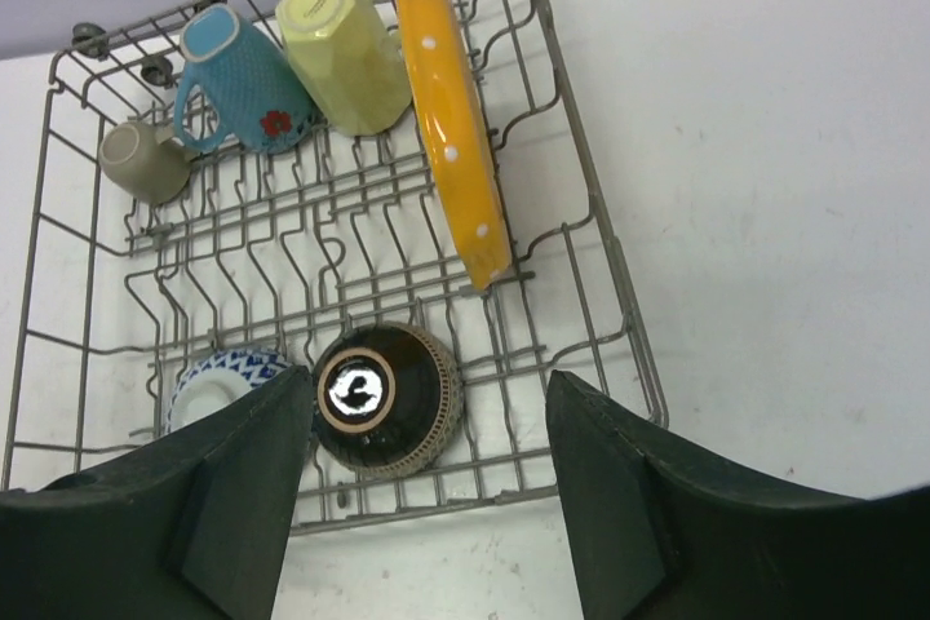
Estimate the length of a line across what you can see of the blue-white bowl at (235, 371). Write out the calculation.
Actual span ≈ 8.1 cm
Edge pixels: (169, 409), (271, 350)
Apparent span = √((271 − 169)² + (409 − 350)²) = 118 px
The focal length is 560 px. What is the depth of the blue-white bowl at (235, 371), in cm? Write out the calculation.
Depth = focal length × actual span / apparent span = 560 × 8.1 / 118 = 38.4 cm
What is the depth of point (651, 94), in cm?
44.2
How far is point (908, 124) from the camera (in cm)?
38.4
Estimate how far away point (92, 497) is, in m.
0.06
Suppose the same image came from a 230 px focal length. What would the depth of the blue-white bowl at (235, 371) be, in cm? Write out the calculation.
Depth = focal length × actual span / apparent span = 230 × 8.1 / 118 = 15.8 cm
